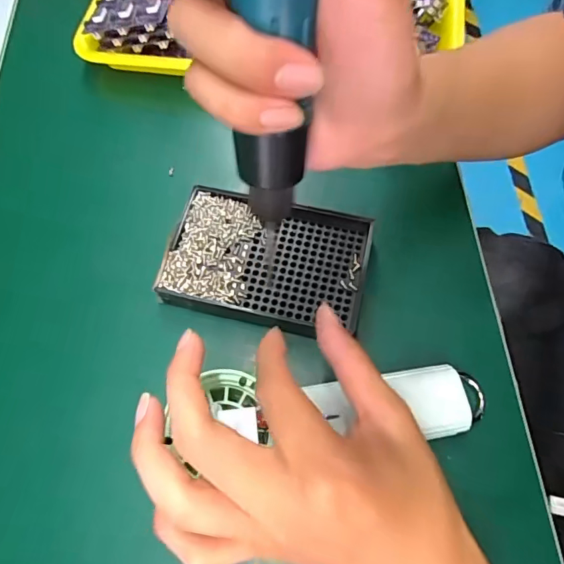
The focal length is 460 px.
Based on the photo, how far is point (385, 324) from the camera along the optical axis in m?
0.310

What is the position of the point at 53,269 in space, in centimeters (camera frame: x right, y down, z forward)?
(-26.9, -1.5, 54.1)

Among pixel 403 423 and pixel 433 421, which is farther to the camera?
pixel 433 421

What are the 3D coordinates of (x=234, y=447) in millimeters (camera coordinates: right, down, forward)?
(-19, 67, 187)

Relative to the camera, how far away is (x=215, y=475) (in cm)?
18.2

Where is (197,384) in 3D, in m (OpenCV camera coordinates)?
(-0.036, 0.044, 0.197)

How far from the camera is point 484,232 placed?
53.1 centimetres

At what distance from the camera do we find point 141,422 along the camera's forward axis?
0.197 metres

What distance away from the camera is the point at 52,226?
0.539m

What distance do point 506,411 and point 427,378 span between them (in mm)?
65

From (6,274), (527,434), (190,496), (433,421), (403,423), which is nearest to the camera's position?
(190,496)

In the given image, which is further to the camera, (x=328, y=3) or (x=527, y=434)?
(x=527, y=434)

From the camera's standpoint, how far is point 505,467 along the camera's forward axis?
0.291 meters

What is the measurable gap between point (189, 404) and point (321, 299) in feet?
0.483

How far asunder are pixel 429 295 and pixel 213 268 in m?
0.154

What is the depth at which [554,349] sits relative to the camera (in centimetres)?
41.9

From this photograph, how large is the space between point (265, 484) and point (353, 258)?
7.30 inches

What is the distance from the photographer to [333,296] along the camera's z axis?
1.044 feet

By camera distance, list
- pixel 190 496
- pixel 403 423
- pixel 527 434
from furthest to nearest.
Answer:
pixel 527 434
pixel 403 423
pixel 190 496

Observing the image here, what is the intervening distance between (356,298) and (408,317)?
0.123 ft

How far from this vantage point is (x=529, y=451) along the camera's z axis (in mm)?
294

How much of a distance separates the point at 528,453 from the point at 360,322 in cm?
13.2

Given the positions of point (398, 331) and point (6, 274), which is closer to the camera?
point (398, 331)
